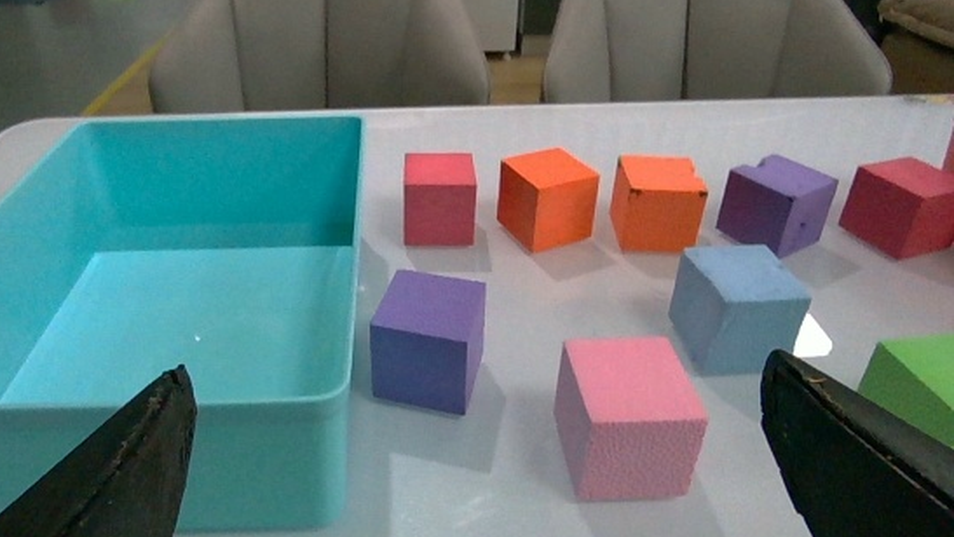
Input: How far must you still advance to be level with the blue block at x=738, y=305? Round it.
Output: approx. 0.26 m
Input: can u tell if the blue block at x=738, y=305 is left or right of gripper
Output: right
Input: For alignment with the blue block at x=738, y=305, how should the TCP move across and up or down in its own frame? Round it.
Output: right by 0.20 m, then down by 0.19 m
